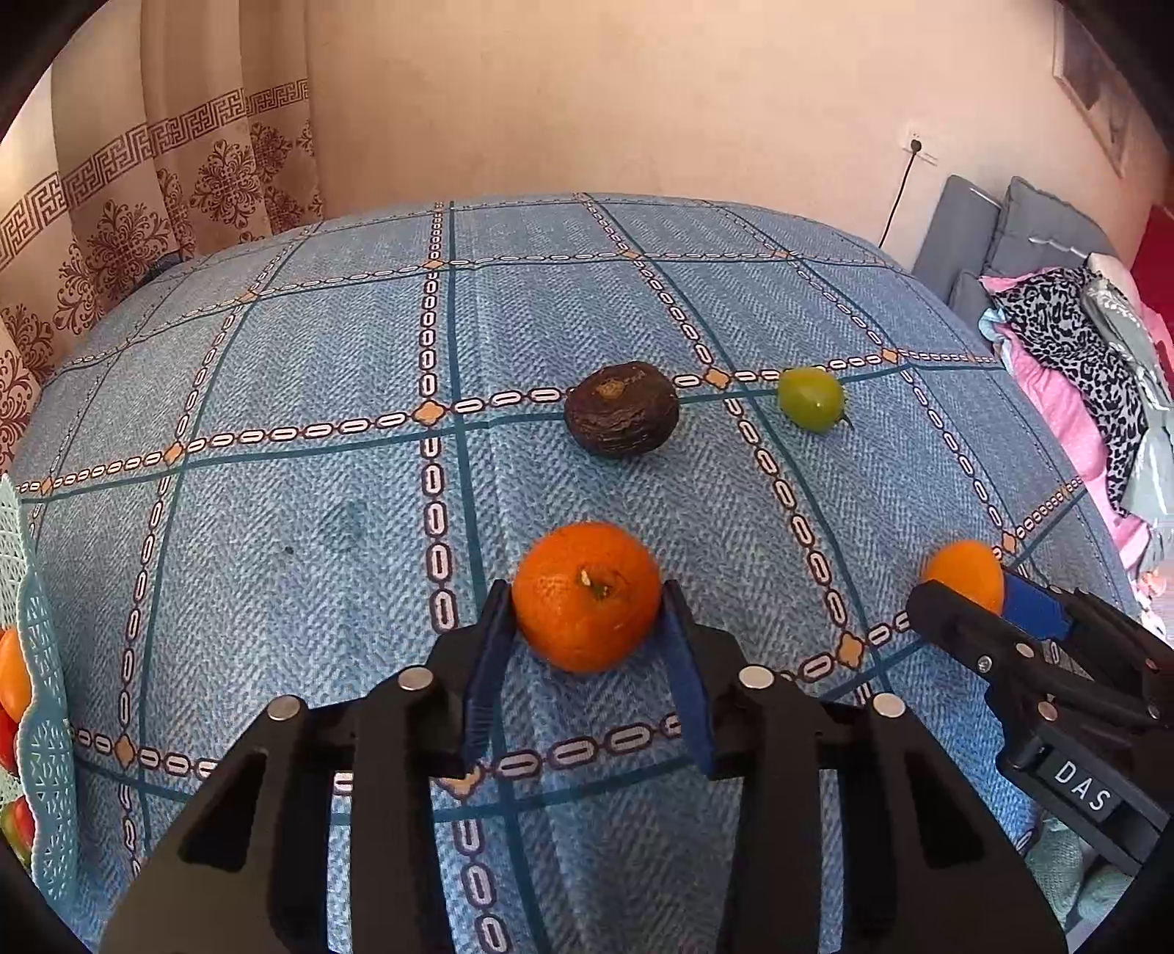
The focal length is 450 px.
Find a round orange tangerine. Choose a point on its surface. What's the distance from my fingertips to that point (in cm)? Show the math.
Where the fingertips would meet: at (581, 599), depth ≈ 13.1 cm
Round orange tangerine: at (588, 596), depth ≈ 10.1 cm
Ahead = object depth − fingertip depth = 10.1 − 13.1 = -3.0 cm
Right of the fingertips ≈ 0.2 cm
Down from the fingertips ≈ -0.8 cm
Distance = √(ahead² + right² + down²) = √((-3.0)² + 0.2² + (-0.8)²) = 3.1 cm
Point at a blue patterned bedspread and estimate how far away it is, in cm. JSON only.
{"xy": [309, 529], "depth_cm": 13.3}
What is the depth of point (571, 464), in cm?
16.1
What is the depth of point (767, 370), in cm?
20.3
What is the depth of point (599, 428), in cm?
14.9
